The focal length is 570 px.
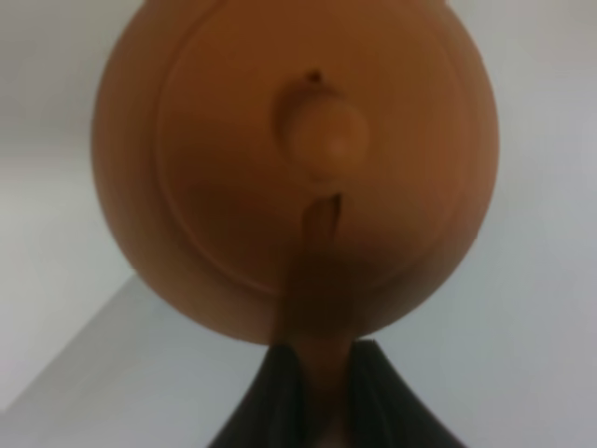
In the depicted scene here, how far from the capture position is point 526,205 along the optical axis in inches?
13.06

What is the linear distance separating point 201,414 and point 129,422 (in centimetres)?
5.5

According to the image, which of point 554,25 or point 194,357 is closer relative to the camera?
point 554,25

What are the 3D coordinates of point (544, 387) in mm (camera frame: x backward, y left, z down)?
(-442, -188, 125)

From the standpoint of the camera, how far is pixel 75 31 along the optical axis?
186 mm

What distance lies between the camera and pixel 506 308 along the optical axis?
38.4cm

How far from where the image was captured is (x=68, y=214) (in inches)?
10.47

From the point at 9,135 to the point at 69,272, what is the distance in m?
0.123

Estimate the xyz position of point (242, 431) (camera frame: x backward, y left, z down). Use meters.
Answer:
(-0.084, 0.008, 0.030)

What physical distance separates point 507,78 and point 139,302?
0.923 ft

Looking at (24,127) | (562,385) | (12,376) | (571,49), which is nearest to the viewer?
(24,127)

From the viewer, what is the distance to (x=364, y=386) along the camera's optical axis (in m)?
0.097

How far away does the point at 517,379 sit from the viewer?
0.436 metres

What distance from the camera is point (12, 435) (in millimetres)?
422

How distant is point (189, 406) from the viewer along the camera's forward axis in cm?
40.0

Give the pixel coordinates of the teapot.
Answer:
(298, 169)

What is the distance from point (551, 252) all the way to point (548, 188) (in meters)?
0.053

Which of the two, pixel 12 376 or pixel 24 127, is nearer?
pixel 24 127
